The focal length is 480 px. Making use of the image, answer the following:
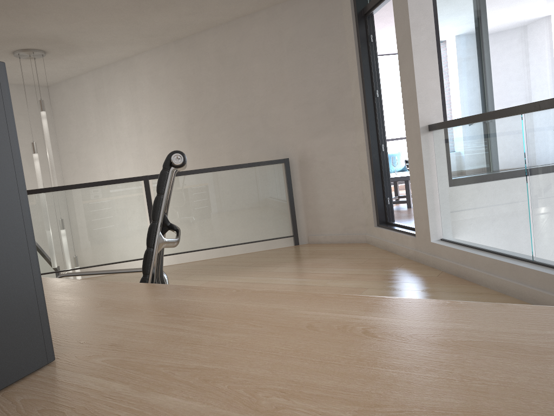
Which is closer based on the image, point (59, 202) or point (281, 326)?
point (281, 326)

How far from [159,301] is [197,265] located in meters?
4.37

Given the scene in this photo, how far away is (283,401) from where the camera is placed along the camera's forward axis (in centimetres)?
38

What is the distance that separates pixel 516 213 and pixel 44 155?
288 inches

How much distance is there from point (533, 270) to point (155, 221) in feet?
7.69

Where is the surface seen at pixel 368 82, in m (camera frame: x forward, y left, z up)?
(4.70, -0.90, 1.23)

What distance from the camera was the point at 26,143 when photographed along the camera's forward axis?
7.63 m

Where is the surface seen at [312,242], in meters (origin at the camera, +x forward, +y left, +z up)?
(5.49, -0.41, -0.39)

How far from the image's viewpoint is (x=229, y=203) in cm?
536

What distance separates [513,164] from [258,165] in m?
3.02

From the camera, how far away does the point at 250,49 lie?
18.4 feet

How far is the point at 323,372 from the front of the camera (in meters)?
0.42

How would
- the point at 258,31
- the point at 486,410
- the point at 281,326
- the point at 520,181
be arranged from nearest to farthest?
1. the point at 486,410
2. the point at 281,326
3. the point at 520,181
4. the point at 258,31

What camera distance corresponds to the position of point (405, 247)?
418 centimetres

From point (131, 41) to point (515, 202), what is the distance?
5.01 metres

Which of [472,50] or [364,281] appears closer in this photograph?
[364,281]

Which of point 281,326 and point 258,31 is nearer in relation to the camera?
point 281,326

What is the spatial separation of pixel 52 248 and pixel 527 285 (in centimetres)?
444

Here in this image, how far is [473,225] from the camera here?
10.8 feet

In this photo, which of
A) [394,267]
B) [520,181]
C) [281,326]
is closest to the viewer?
[281,326]

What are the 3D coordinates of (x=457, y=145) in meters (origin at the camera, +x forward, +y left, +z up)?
(3.35, -1.26, 0.44)

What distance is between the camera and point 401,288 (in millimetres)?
3267

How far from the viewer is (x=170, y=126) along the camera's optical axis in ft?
21.4
